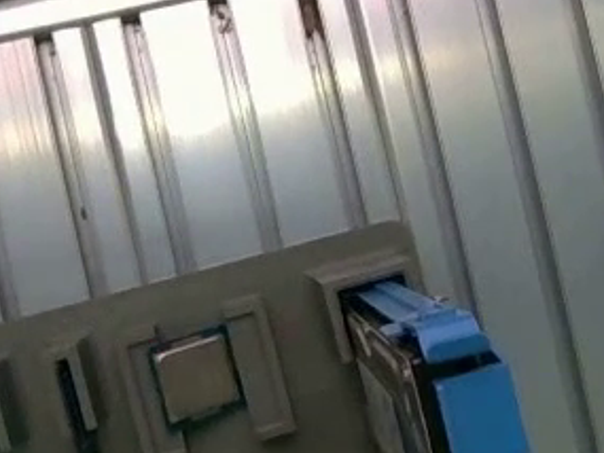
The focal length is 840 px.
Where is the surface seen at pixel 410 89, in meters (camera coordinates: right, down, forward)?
(0.049, -0.063, 0.384)

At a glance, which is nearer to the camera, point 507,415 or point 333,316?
point 507,415

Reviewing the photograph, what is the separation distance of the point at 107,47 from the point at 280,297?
0.136 m

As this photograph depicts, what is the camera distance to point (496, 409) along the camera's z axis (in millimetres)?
224

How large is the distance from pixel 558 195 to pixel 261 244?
0.138 metres

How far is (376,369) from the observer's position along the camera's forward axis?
28.8 centimetres

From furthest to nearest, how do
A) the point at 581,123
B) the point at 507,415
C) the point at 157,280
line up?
the point at 581,123 → the point at 157,280 → the point at 507,415

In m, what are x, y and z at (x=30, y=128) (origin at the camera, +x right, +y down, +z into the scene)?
(-0.121, -0.044, 0.369)

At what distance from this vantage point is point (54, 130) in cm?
37.1

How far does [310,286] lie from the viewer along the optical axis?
1.213 feet

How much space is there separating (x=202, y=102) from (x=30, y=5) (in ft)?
0.289

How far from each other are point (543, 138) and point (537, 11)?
0.193 ft

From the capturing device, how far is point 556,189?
0.390 metres

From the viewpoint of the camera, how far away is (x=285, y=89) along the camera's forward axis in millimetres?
378

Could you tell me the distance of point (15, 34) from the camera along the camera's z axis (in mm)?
368

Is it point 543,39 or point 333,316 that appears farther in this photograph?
point 543,39

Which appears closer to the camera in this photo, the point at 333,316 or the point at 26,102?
the point at 333,316

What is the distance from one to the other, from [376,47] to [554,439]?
7.69 inches

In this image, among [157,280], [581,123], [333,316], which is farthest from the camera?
[581,123]

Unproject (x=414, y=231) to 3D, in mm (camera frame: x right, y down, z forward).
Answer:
(50, 2, 382)

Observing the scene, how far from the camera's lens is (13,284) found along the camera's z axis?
1.214ft

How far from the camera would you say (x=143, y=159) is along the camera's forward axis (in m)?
0.373

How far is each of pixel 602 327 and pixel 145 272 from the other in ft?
0.687
